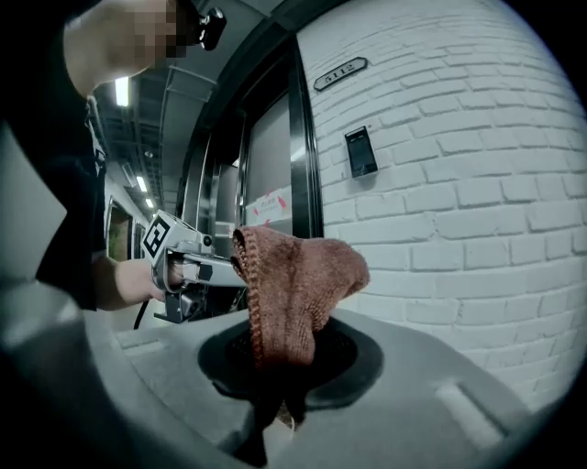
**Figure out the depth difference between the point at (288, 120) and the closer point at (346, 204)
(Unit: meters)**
0.475m

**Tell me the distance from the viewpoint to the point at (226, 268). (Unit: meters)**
0.154m

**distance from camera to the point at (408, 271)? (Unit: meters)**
0.260m

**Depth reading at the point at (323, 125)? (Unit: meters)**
0.437m

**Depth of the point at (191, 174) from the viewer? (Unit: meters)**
2.009m

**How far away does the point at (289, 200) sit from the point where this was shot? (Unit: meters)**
0.797m

